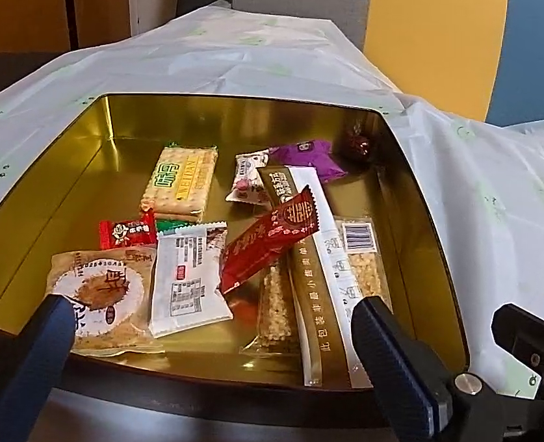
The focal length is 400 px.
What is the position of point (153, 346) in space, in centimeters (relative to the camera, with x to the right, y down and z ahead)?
(-6.4, 7.1, 20.8)

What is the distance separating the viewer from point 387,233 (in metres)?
0.302

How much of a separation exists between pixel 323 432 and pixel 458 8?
1030mm

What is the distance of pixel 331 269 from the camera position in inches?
8.76

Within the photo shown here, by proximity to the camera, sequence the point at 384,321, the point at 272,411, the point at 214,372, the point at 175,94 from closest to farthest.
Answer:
the point at 384,321 < the point at 272,411 < the point at 214,372 < the point at 175,94

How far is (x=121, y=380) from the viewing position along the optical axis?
163 millimetres

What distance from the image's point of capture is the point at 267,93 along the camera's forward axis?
485 millimetres

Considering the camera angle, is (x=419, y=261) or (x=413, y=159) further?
(x=413, y=159)

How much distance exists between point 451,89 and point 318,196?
88.1cm

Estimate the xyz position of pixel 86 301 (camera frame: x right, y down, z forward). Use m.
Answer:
(-0.102, 0.047, 0.205)

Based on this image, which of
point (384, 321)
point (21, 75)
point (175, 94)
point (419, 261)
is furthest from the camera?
point (21, 75)

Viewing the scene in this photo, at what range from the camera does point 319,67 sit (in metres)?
0.582

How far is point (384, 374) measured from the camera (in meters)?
0.095

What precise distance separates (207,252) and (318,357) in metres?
0.105

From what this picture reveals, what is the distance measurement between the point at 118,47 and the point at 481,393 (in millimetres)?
720

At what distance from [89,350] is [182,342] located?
0.053 meters

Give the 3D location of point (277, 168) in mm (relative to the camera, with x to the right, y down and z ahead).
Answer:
(4, -36, 280)

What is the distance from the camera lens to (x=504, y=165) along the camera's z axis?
16.53 inches

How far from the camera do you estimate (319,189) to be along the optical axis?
27.4cm

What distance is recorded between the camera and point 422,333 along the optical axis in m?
0.216

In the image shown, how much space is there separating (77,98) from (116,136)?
135 mm

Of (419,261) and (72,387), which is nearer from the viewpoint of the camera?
(72,387)

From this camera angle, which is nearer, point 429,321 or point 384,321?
point 384,321
